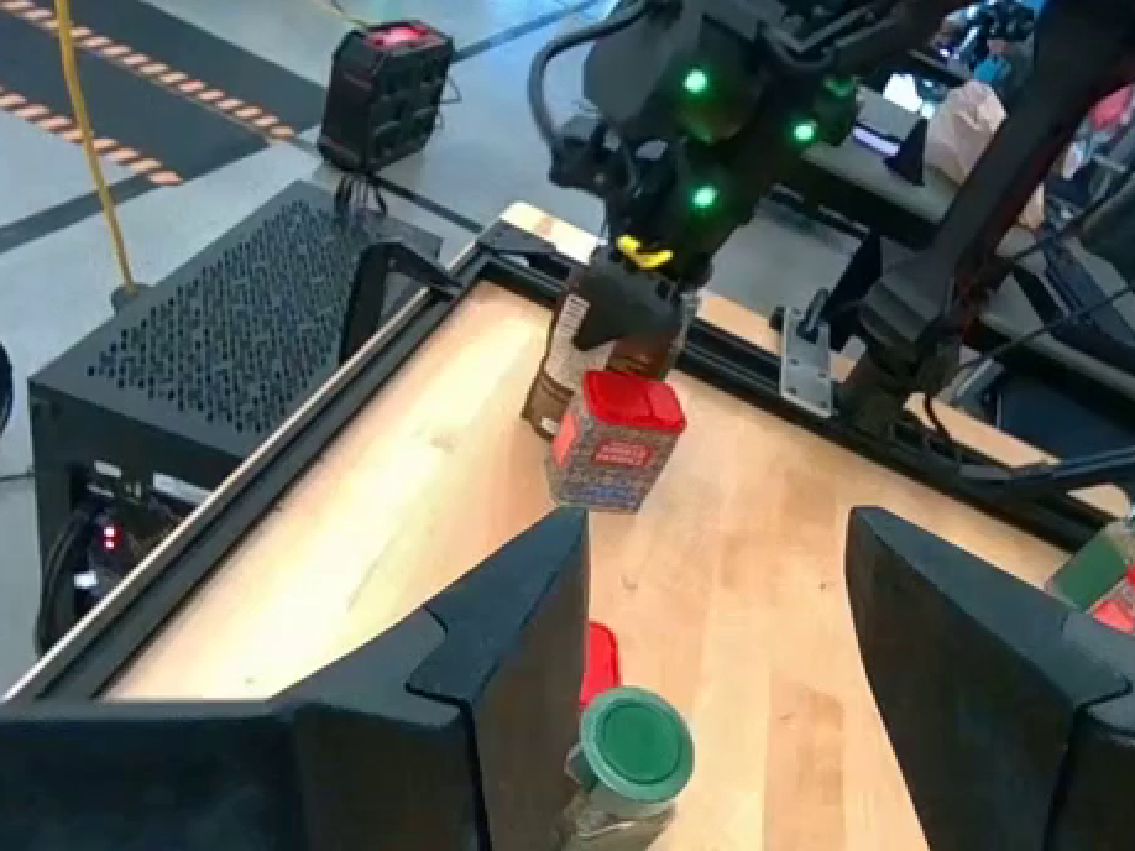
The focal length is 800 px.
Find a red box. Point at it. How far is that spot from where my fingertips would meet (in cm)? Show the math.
Where the fingertips would meet: at (718, 554), depth ≈ 11.0 cm
Red box: at (616, 444), depth ≈ 50.5 cm
Forward = object depth - fingertip depth = 50.5 - 11.0 = 39.5 cm
Right of the fingertips ≈ -2.7 cm
Down from the fingertips ≈ 0.0 cm
Distance = √(forward² + right² + down²) = √(39.5² + (-2.7)² + 0.0²) = 39.6 cm
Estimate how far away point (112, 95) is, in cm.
243.8
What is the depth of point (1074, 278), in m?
1.147
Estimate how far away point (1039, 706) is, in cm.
6.4
